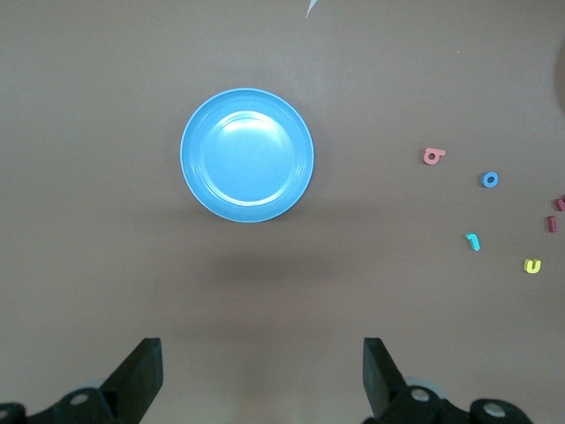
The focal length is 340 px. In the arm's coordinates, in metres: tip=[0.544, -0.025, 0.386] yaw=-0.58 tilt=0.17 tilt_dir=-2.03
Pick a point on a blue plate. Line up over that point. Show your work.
Blue plate: pixel (245, 143)
Spot straight below the gripper: (273, 194)
Offset right in the image ≈ -0.038 m
Offset up in the image ≈ 0.079 m
Image right, in the arm's axes = (cos(yaw), sin(yaw)) = (cos(-0.58), sin(-0.58)) = (0.836, -0.548)
Image up, in the arm's axes = (-sin(yaw), cos(yaw)) = (0.548, 0.836)
Move = offset right × image right + offset up × image up = -0.038 × (0.836, -0.548) + 0.079 × (0.548, 0.836) = (0.012, 0.087) m
Target = tip + move = (0.544, -0.025) + (0.012, 0.087) = (0.556, 0.062) m
Length of the move = √(0.012² + 0.087²) = 0.088 m
Lined up before the move (within 0.02 m)? 0.088 ≥ 0.02, so no
